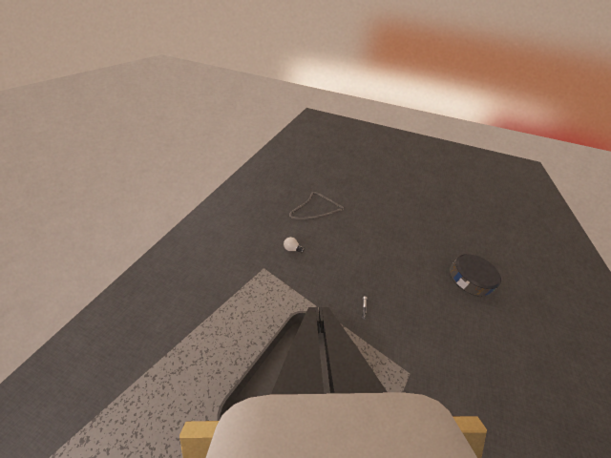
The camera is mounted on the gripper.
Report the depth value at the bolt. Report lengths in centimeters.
45.8 cm
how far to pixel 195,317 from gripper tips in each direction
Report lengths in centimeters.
Left: 18.8 cm / down: 14.2 cm / forward: 22.0 cm
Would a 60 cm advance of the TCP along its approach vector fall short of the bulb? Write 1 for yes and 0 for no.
0
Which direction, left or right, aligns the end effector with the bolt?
Right
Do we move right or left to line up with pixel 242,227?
Left
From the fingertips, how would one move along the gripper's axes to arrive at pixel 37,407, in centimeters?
Left: 34.4 cm / down: 19.6 cm / forward: 10.5 cm
